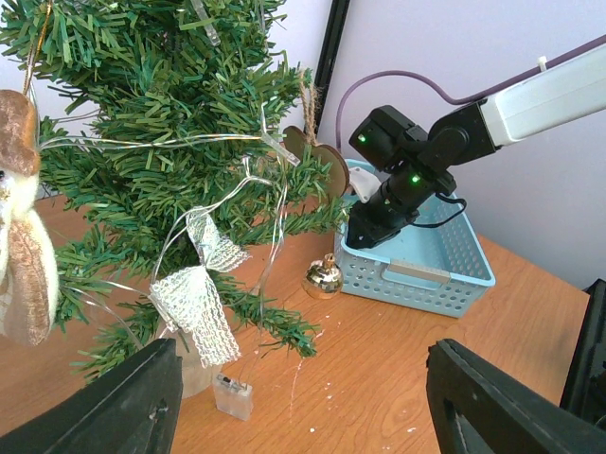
Picture-wise, is the pale blue basket located at <432, 270> up or down from the tree?
Down.
Okay, so there's the small gold bell. Is the bow farther from the camera than that, or closer?
Closer.
in this photo, which way does the pale blue basket located at <432, 270> have to slide to end up at the tree: right or left?
Left.
In comparison with the bow, is the small gold bell positioned left or right in the photo?
Right.
